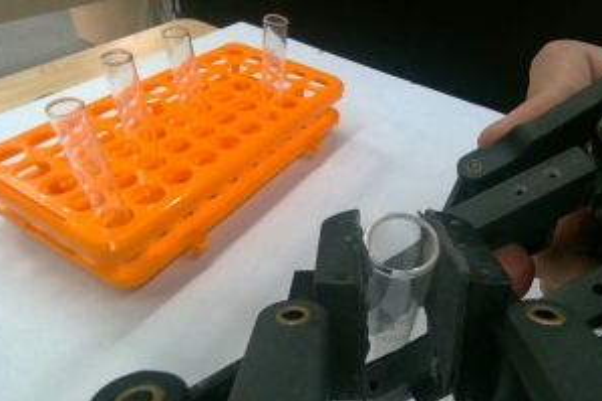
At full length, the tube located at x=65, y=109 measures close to 2.6 inches.
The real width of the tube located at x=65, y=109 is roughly 0.6 inches.
